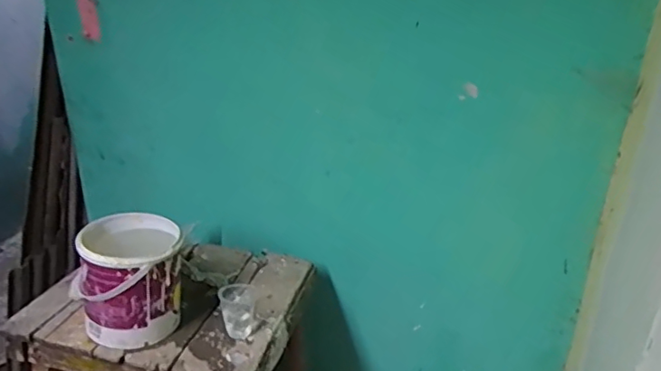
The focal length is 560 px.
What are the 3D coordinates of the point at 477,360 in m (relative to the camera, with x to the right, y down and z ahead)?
(0.350, 0.416, 1.333)

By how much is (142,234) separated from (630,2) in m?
0.994

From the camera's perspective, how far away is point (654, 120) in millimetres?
924

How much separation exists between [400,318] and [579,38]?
2.472 feet

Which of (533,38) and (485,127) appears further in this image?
(485,127)

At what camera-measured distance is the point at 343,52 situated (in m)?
1.279

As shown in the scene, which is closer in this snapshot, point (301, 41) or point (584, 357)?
point (584, 357)

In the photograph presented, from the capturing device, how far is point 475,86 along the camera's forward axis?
3.692 ft

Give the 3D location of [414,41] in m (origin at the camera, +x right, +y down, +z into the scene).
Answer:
(0.174, -0.300, 1.164)

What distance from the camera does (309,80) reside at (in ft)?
5.071

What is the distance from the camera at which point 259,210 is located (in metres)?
1.802

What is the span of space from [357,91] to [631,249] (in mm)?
666

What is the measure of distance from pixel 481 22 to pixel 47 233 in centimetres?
168.8

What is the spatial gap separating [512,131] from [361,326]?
645 mm

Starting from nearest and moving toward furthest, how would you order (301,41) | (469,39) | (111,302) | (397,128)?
(111,302), (469,39), (397,128), (301,41)

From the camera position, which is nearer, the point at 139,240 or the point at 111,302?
the point at 111,302

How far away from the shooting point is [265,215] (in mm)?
1812

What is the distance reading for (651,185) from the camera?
0.882m

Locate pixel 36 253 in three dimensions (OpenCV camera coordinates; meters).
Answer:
(-1.064, 0.248, 2.033)

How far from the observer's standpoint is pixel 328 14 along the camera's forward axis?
122.2 cm

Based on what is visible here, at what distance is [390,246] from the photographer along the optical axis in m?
1.346

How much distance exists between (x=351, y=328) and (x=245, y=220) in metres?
0.526

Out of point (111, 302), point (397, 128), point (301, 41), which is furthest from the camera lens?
point (301, 41)
